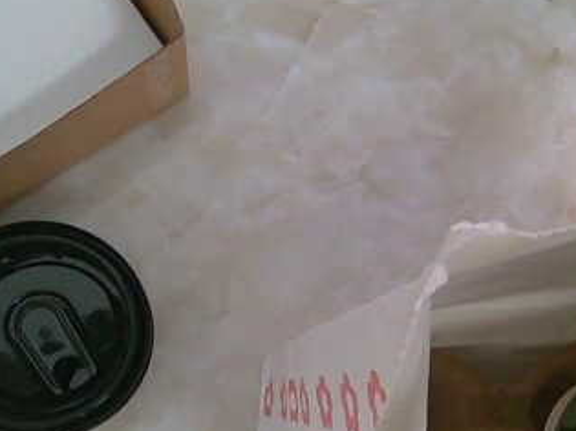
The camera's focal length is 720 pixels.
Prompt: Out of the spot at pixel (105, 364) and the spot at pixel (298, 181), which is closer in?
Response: The spot at pixel (105, 364).

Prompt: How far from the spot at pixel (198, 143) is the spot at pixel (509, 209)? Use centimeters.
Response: 16.5 cm.

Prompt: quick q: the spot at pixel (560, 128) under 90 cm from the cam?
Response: Yes.

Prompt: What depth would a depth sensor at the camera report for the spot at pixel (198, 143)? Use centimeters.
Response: 36.9 cm.

